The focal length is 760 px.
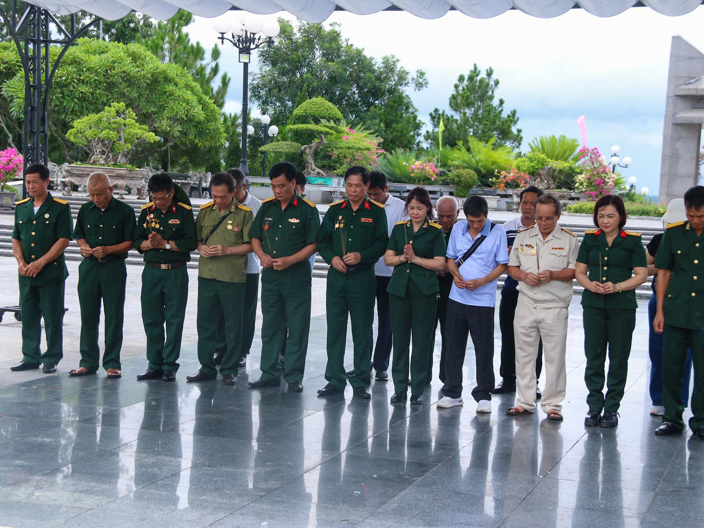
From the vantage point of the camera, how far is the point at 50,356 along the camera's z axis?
624cm

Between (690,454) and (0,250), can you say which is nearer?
(690,454)

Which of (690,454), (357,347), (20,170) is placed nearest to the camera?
(690,454)

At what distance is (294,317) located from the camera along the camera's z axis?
5.85 meters

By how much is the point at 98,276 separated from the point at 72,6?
248cm

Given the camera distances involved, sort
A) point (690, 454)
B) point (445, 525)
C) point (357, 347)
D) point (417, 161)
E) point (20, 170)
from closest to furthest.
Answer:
point (445, 525), point (690, 454), point (357, 347), point (20, 170), point (417, 161)

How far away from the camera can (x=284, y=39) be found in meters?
38.0

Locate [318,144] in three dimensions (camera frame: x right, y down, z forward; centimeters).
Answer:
(-130, -460, 2929)

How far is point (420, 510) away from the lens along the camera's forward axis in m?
3.50

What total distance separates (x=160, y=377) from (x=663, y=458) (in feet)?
12.5

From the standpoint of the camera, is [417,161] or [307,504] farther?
[417,161]

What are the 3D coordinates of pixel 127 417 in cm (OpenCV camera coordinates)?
(-147, 100, 498)

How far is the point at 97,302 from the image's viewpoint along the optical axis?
625 centimetres

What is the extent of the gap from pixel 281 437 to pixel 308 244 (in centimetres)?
172

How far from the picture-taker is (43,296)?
246 inches

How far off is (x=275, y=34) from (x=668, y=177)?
17178 millimetres

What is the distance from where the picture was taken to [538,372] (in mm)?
6133

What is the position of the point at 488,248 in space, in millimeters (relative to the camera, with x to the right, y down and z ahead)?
(958, -111, 5273)

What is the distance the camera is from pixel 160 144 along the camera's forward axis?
30.9 m

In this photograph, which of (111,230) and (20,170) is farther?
(20,170)

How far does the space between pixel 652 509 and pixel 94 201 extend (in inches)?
184

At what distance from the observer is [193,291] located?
37.6 ft

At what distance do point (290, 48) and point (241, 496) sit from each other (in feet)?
120
